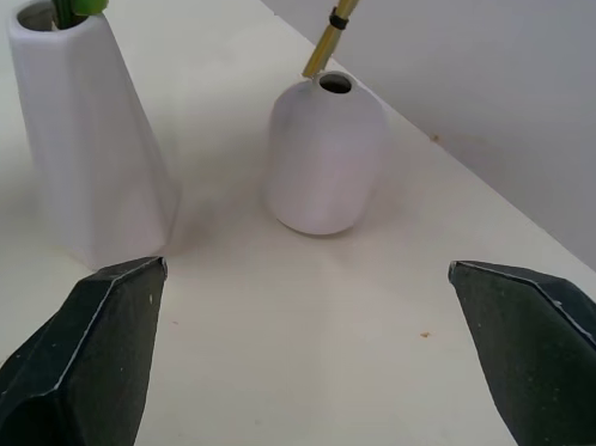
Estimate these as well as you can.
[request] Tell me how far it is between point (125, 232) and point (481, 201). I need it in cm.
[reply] Roughly 25.2 cm.
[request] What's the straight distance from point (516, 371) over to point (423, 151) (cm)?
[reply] Roughly 32.3 cm.
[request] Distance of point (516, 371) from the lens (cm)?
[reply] Roughly 8.1 cm.
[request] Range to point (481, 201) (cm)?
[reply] Roughly 35.6 cm.
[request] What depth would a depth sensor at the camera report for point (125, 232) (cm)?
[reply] Roughly 26.2 cm.
